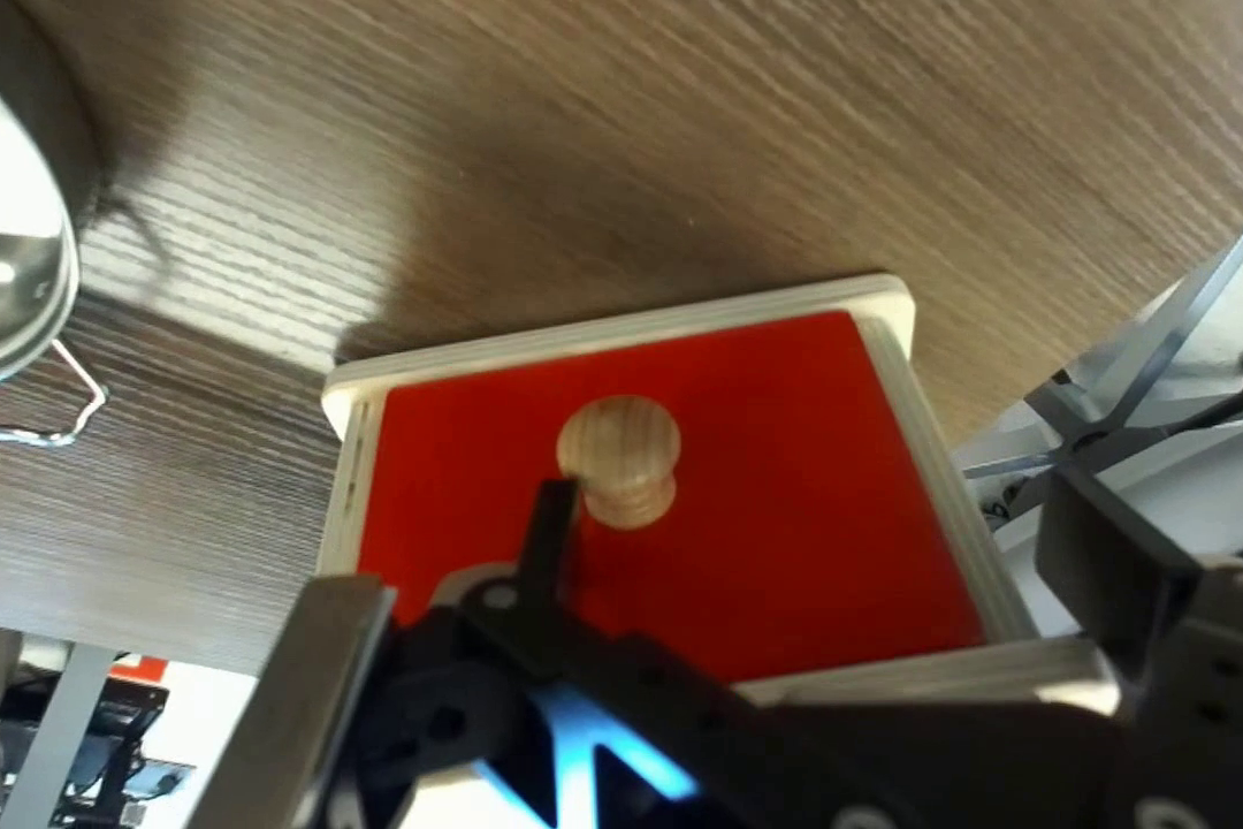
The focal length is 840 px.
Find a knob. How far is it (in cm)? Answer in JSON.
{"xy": [618, 453], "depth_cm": 16.1}
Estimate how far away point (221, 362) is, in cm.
21.7
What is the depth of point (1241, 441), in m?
0.767
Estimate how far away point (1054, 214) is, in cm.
20.4
